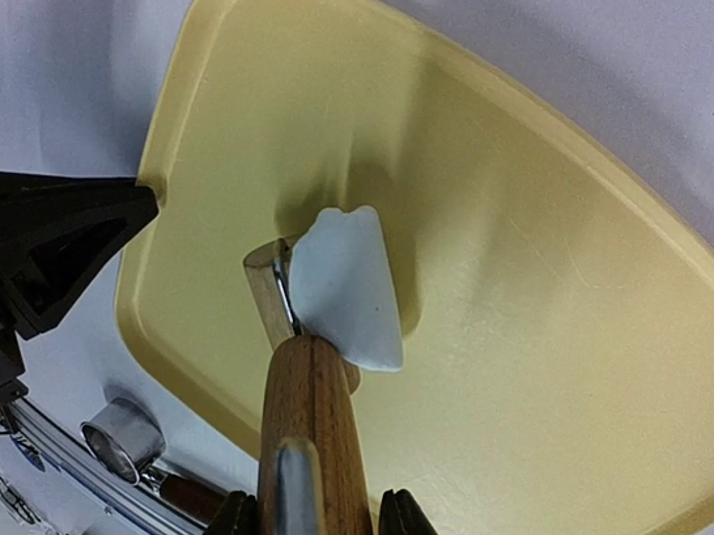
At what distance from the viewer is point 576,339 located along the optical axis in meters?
0.149

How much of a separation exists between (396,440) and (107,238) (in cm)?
16.1

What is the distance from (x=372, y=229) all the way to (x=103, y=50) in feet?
0.513

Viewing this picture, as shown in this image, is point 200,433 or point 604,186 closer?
point 604,186

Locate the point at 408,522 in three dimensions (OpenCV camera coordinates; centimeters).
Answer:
(1.0, 4.8, 7.5)

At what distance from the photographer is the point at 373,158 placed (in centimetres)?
15.1

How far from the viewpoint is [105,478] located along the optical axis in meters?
0.364

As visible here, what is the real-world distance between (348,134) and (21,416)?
20.41 inches

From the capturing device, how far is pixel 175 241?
0.201m

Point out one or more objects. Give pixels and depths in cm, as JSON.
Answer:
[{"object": "wooden roller", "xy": [310, 411], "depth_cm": 10.2}]

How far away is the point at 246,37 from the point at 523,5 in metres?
0.096

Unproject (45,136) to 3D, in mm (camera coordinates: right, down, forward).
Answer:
(-180, -78, 212)

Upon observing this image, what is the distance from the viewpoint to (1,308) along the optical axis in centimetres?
12.8

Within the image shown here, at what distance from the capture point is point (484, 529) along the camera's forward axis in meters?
0.207

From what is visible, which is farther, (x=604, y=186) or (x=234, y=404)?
(x=234, y=404)

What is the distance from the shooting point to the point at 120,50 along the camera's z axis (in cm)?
17.0

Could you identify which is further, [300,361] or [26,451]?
[26,451]

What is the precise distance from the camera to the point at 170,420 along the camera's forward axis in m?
0.277
